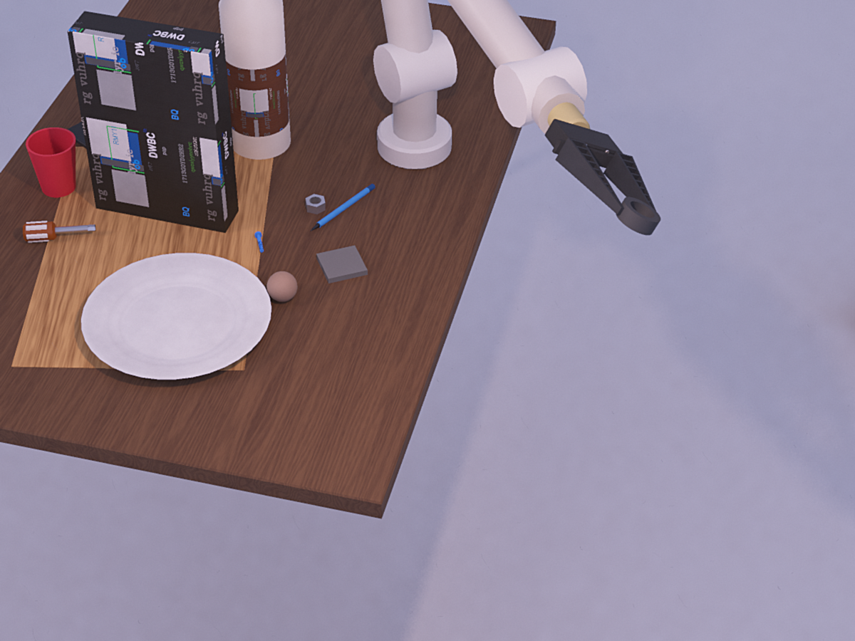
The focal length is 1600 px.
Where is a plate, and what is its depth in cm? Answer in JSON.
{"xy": [176, 315], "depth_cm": 207.3}
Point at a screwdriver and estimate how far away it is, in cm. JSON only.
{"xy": [50, 231], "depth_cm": 217.1}
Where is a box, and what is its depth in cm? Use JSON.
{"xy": [156, 120], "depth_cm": 210.4}
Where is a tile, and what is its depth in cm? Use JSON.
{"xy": [341, 264], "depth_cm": 214.8}
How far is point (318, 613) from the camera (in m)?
2.684
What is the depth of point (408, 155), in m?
2.299
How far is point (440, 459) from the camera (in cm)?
294.7
